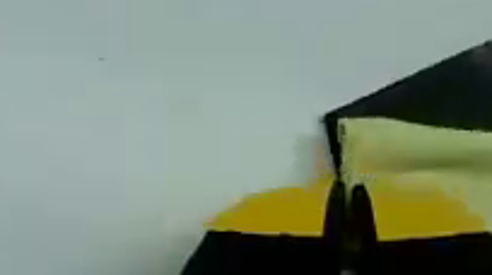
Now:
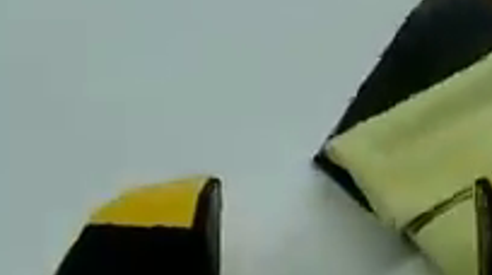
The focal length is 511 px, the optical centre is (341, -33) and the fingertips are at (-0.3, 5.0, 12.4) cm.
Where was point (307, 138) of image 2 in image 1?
[324, 90]
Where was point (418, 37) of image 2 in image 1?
[456, 76]
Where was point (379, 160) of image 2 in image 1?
[372, 158]
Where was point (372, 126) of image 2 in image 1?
[384, 127]
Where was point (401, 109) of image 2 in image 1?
[411, 129]
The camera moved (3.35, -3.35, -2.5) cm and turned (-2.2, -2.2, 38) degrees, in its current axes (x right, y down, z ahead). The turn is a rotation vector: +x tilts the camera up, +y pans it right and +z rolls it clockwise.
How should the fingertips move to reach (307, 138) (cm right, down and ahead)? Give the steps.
In image 1: (324, 90)
Lens distortion: small
Corrected for the turn = (324, 90) rotated by (2.2, 2.2, -38) degrees = (415, 49)
Disparity in x = 415 - 307 = 108 px
Pixels from centre = 415 - 341 = 74 px
Depth = (focal length * move right - pixels from centre * move ahead) / disparity = (511 * 3.35 - 74 * (-2.5)) / 108 = (1711.85 - (-185)) / 108 = 1896.85 / 108 = 17.6 cm
Right of the camera ~ -1.2 cm
Down from the camera ~ 6.2 cm
From the fingertips = (right, down, depth) - fingertips = (-1.2, 6.2, 17.6) - (-0.3, 5.0, 12.4) = (-0.9, 1.2, 5.2) cm
Between the fingers? no
